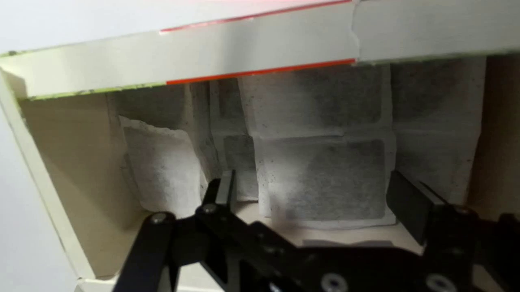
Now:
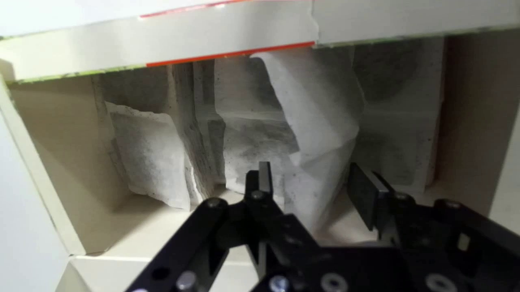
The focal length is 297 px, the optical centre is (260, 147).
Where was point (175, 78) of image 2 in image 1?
[192, 93]
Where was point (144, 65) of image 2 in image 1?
[164, 83]
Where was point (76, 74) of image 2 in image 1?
[91, 91]
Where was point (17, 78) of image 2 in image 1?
[29, 94]
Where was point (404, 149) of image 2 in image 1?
[438, 171]
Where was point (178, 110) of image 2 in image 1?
[195, 126]
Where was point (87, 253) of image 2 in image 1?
[96, 276]
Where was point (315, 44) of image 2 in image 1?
[355, 62]
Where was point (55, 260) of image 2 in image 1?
[64, 272]
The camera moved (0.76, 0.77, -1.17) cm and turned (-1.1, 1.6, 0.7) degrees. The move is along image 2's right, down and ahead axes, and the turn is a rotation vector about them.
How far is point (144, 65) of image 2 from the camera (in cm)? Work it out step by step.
Match in image 1: (164, 83)
Lens distortion: small
With the camera's turn undone = (164, 83) rotated by (1.1, -1.6, -0.7) degrees = (153, 78)
Parallax in y = 78 - 65 = 13 px
Pixels from centre = 78 - 147 = -69 px
Depth = (focal length × move down - pixels from centre × move ahead) / parallax = (297 × 0.77 - (-69) × (-1.17)) / 13 = (228.69 - 80.73) / 13 = 147.96 / 13 = 11.4 cm
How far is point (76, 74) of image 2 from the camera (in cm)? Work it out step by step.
Match in image 1: (91, 91)
Lens distortion: small
With the camera's turn undone = (91, 91) rotated by (1.1, -1.6, -0.7) degrees = (78, 86)
Parallax in y = 86 - 74 = 12 px
Pixels from centre = 86 - 147 = -61 px
Depth = (focal length × move down - pixels from centre × move ahead) / parallax = (297 × 0.77 - (-61) × (-1.17)) / 12 = (228.69 - 71.37) / 12 = 157.32 / 12 = 13.1 cm
